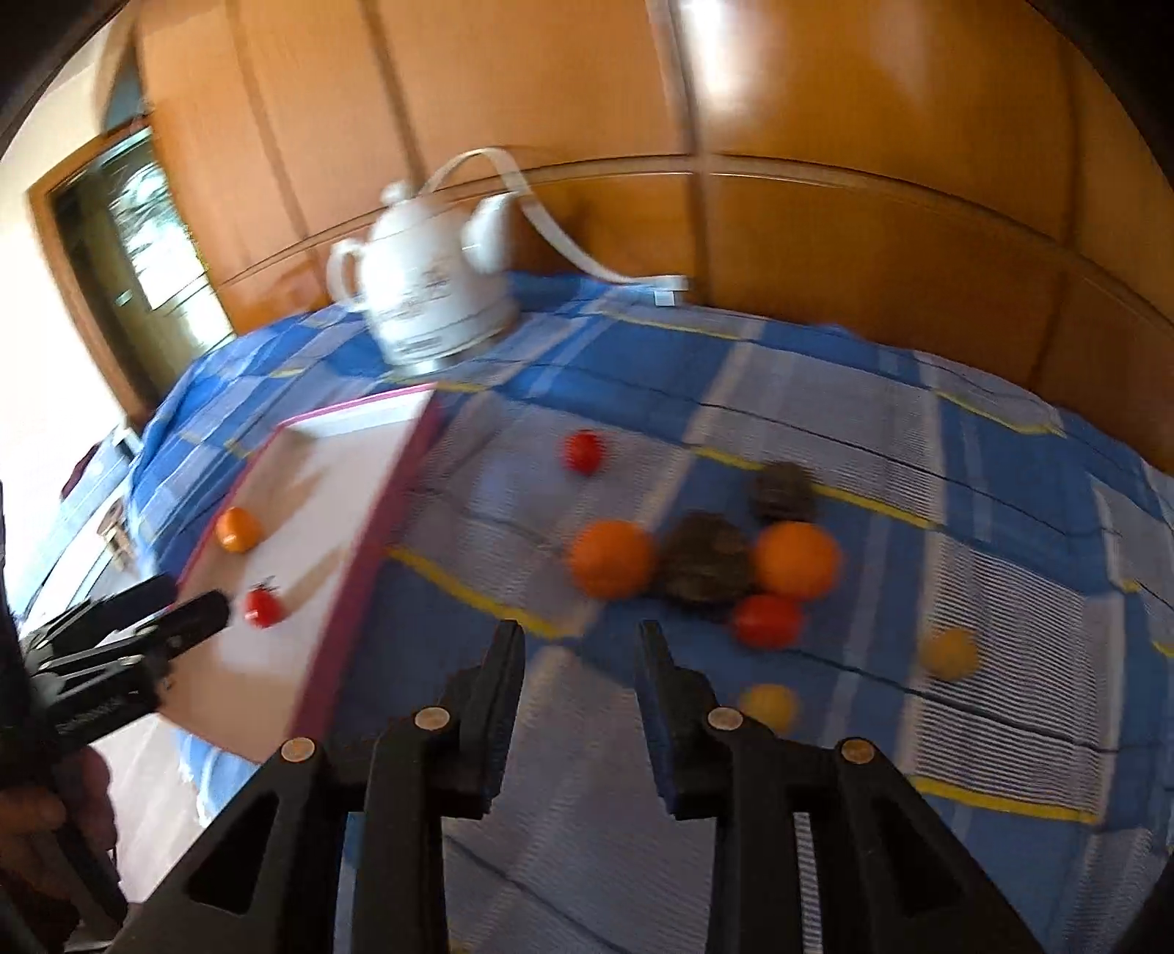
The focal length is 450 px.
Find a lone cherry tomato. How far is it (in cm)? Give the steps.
Location: (585, 450)
Opposite edges: (576, 473), (591, 430)
Span in pixels = sqrt((591 - 576)^2 + (473 - 430)^2) = 46 px
Physical span ≈ 2.9 cm
Distance = focal length * physical span / span in pixels = 450 * 2.9 / 46 = 28.4 cm
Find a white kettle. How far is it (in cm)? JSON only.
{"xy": [434, 292], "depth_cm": 36.8}
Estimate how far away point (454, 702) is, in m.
0.082
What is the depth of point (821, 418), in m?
0.288
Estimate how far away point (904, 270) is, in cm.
29.7
